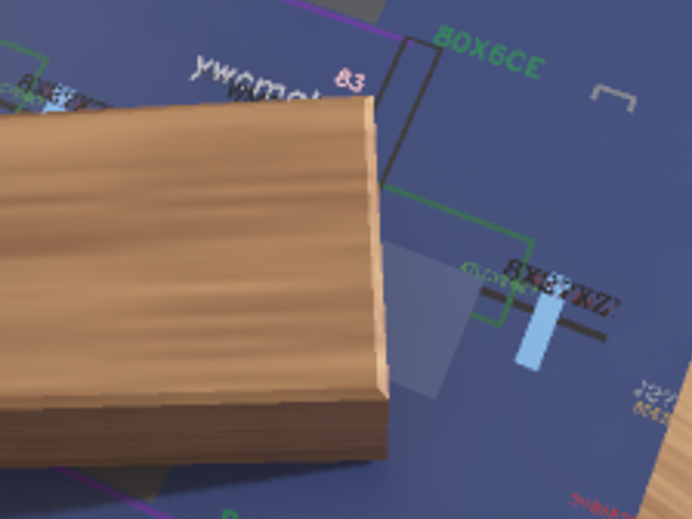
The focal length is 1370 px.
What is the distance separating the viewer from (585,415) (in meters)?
0.18

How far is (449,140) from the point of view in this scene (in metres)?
0.19

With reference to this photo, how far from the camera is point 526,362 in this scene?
179 mm

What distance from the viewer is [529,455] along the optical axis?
6.89 inches

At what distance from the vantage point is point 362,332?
0.474ft

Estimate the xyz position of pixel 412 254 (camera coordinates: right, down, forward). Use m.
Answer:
(0.009, -0.001, 0.184)

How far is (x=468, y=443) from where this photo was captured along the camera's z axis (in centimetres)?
17.6

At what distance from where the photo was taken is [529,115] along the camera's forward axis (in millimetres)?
190

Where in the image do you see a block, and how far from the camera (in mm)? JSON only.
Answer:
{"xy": [69, 288], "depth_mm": 147}

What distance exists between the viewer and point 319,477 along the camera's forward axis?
0.573 feet
